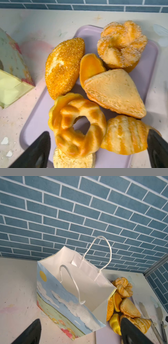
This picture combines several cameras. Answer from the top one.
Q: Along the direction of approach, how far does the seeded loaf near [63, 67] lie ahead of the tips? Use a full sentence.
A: The gripper's remaining advance to be level with the seeded loaf near [63, 67] is 20.1 cm.
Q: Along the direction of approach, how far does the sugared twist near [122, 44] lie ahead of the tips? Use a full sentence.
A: The gripper's remaining advance to be level with the sugared twist near [122, 44] is 22.7 cm.
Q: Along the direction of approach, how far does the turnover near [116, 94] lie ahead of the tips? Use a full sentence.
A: The gripper's remaining advance to be level with the turnover near [116, 94] is 15.0 cm.
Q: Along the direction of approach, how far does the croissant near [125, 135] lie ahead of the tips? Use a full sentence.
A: The gripper's remaining advance to be level with the croissant near [125, 135] is 8.4 cm.
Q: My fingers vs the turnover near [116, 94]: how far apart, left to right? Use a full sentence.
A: I need to move sideways to line up with the turnover near [116, 94], and the move is 4.7 cm to the right.
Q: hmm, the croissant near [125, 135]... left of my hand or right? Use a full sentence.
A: With the gripper as reference, the croissant near [125, 135] sits to the right.
